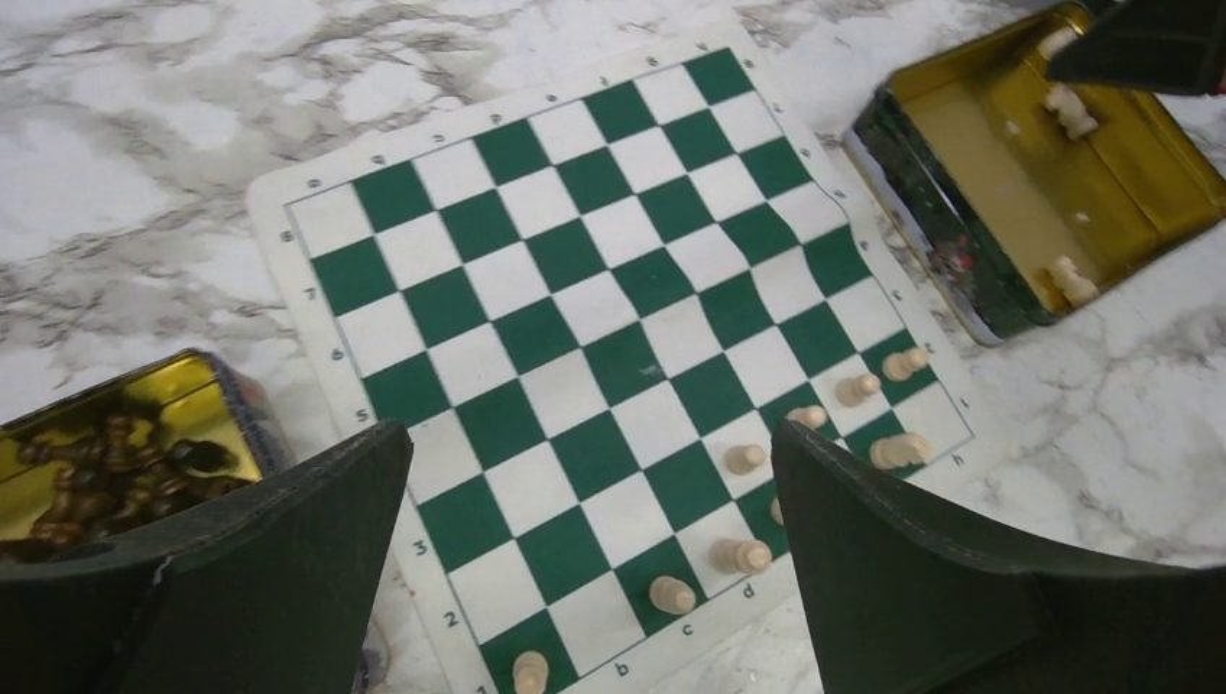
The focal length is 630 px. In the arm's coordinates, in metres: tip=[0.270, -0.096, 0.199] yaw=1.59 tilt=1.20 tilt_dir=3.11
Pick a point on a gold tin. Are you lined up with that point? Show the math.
Gold tin: pixel (1006, 195)
Going straight down, the gripper lands at: (553, 506)
Gap right in the image ~ 0.294 m
Gap up in the image ~ 0.202 m
Image right, in the arm's axes = (cos(yaw), sin(yaw)) = (cos(1.59), sin(1.59)) = (-0.019, 1.000)
Image up, in the arm's axes = (-sin(yaw), cos(yaw)) = (-1.000, -0.019)
Move = gap right * image right + gap up * image up = 0.294 * (-0.019, 1.000) + 0.202 * (-1.000, -0.019) = (-0.208, 0.290) m
New position = tip + move = (0.270, -0.096) + (-0.208, 0.290) = (0.062, 0.194) m
Distance to move = sqrt((-0.208)**2 + 0.290**2) = 0.357 m
Lined up (within 0.02 m)? 0.357 >= 0.02, so no
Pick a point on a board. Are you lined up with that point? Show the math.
Board: pixel (589, 275)
Going straight down, the gripper lands at: (553, 506)
Gap right in the image ~ 0.016 m
Gap up in the image ~ 0.128 m
Image right, in the arm's axes = (cos(yaw), sin(yaw)) = (cos(1.59), sin(1.59)) = (-0.019, 1.000)
Image up, in the arm's axes = (-sin(yaw), cos(yaw)) = (-1.000, -0.019)
Move = gap right * image right + gap up * image up = 0.016 * (-0.019, 1.000) + 0.128 * (-1.000, -0.019) = (-0.128, 0.014) m
New position = tip + move = (0.270, -0.096) + (-0.128, 0.014) = (0.142, -0.082) m
Distance to move = sqrt((-0.128)**2 + 0.014**2) = 0.129 m
Lined up (within 0.02 m)? 0.129 >= 0.02, so no
